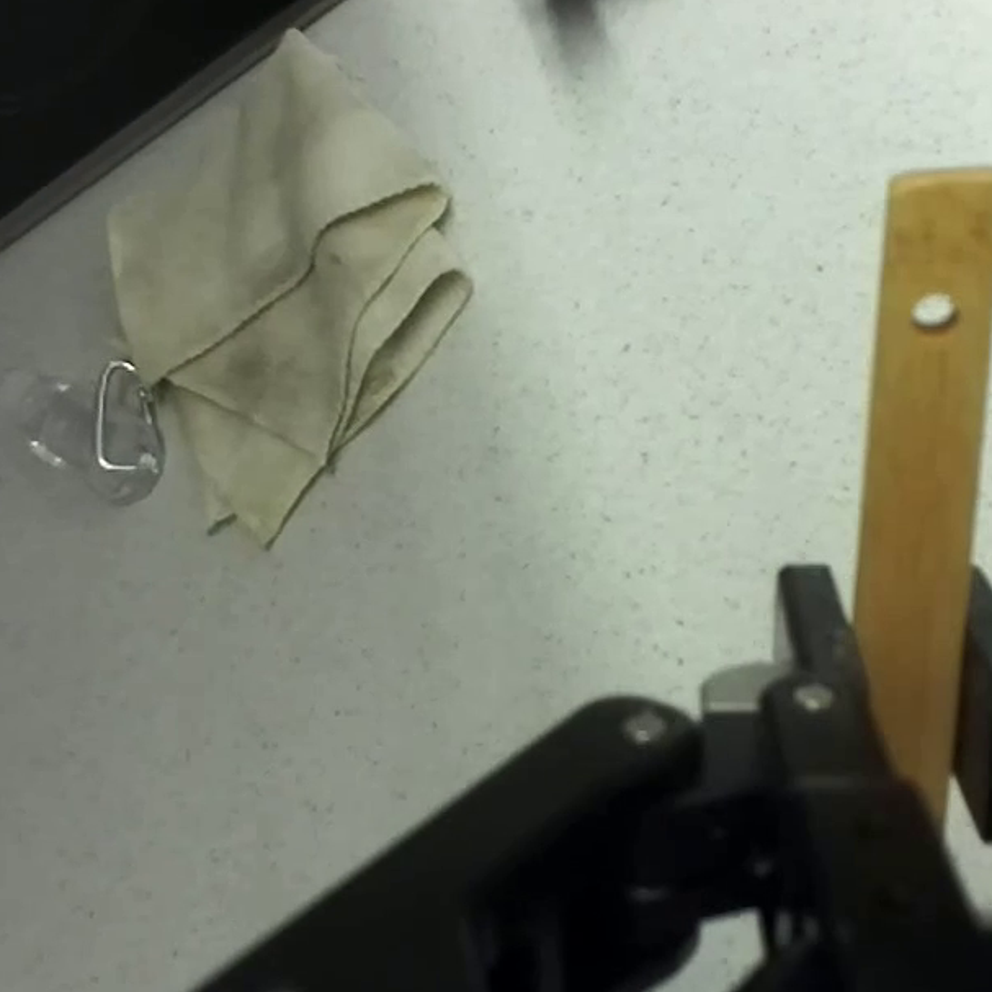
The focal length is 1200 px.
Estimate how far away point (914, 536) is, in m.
0.138
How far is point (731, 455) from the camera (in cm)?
37.1
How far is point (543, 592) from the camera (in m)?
0.389
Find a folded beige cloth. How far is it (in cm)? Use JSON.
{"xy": [288, 259], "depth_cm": 47.3}
